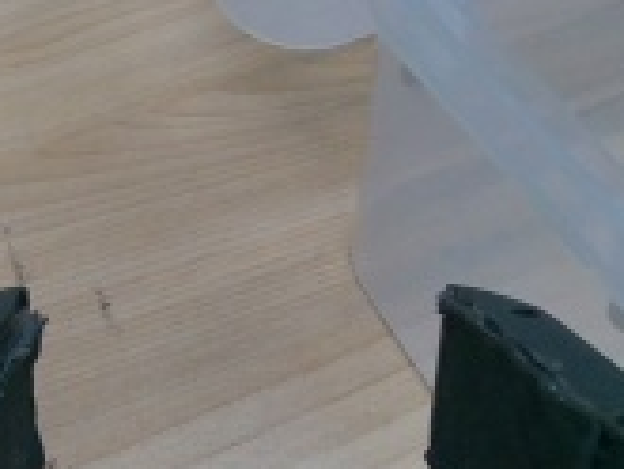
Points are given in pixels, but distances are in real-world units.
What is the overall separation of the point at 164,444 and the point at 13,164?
108mm

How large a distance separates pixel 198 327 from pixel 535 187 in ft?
0.366

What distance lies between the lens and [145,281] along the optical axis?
23.0 cm

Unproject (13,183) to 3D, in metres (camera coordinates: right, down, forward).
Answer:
(-0.094, -0.017, 0.248)

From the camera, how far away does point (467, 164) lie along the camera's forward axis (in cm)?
17.6

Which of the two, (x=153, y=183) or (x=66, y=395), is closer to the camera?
(x=66, y=395)

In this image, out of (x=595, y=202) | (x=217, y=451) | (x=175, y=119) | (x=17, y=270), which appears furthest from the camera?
(x=175, y=119)

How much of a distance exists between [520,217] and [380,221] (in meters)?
0.047

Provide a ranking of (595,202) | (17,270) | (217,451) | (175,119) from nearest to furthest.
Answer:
(595,202) < (217,451) < (17,270) < (175,119)

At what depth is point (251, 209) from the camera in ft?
0.811

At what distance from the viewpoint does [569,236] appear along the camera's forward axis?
0.135 metres

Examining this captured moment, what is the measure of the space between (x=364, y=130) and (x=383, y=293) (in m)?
0.065

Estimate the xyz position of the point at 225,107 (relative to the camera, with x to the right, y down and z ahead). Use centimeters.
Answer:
(-2.9, -4.1, 27.0)

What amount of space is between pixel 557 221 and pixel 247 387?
103mm

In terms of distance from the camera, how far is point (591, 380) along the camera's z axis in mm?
87

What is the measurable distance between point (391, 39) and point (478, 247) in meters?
0.051

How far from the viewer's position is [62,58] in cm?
28.0

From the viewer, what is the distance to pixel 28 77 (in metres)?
0.274

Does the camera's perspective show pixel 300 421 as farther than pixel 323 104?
No

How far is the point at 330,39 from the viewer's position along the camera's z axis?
0.927 feet

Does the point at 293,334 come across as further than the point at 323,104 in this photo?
No

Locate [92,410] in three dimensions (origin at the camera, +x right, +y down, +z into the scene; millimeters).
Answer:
(-57, 46, 207)

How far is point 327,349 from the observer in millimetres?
222
